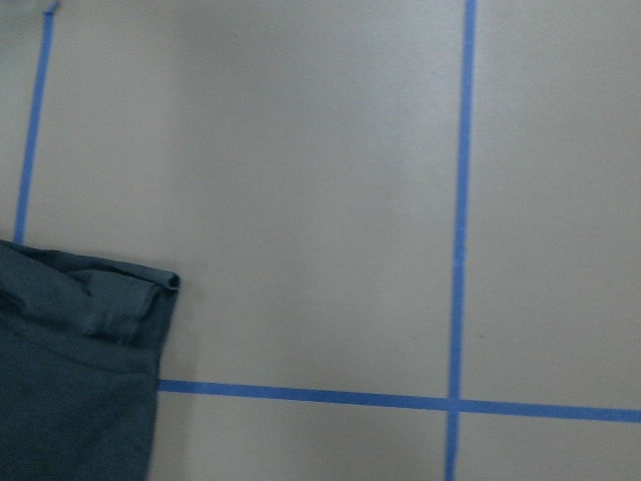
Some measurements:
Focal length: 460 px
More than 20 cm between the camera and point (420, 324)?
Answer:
yes
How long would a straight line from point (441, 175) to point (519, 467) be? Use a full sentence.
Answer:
The distance from point (441, 175) to point (519, 467) is 24.6 cm.
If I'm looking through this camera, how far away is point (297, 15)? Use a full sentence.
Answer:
From where the picture was taken, point (297, 15) is about 43.1 cm away.
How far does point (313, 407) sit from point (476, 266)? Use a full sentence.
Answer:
A straight line from point (476, 266) to point (313, 407) would be 18.0 cm long.
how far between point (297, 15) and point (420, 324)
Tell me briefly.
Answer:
Straight-line distance, point (297, 15) to point (420, 324): 30.2 cm.
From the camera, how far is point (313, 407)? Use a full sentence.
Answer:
The distance from the camera to point (313, 407) is 38.5 cm.
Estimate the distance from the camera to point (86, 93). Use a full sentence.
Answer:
Point (86, 93) sits 43.5 cm from the camera.
